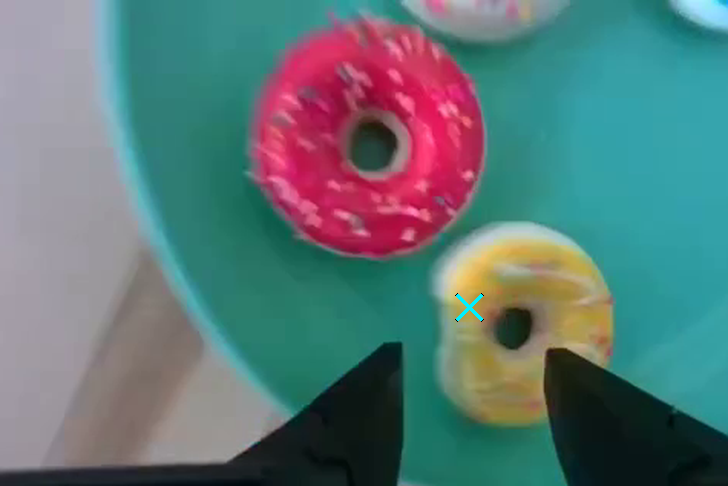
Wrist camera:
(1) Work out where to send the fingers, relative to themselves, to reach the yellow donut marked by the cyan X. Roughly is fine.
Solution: left 0 centimetres, then up 1 centimetre, then forward 2 centimetres
